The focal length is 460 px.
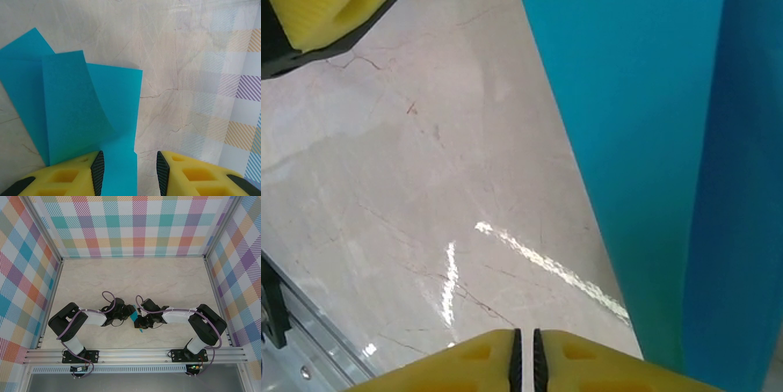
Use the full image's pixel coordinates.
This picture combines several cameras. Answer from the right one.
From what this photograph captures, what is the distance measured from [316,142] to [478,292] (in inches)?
3.53

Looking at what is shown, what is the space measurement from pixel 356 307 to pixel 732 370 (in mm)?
171

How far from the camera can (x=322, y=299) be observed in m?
0.24

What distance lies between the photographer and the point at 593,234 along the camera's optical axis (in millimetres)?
97

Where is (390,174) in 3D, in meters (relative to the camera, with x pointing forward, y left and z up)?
(0.144, 0.042, 0.007)

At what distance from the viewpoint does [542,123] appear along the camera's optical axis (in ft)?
0.31

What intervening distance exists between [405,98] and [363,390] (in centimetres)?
7.9

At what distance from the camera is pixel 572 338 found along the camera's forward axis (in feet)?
0.28

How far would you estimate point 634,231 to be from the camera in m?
0.09

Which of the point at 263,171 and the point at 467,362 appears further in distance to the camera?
the point at 263,171

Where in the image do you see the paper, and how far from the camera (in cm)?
[665,74], 7.0 cm

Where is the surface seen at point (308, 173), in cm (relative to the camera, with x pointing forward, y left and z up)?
(18.9, 8.9, 0.9)

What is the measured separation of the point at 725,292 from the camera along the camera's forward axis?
0.08 meters

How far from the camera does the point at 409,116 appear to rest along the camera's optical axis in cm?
12.5

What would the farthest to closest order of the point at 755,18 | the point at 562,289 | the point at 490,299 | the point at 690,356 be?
the point at 490,299
the point at 562,289
the point at 690,356
the point at 755,18

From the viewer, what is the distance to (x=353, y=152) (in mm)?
156

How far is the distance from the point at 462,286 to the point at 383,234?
4.1cm

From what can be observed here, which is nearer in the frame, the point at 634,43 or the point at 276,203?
the point at 634,43
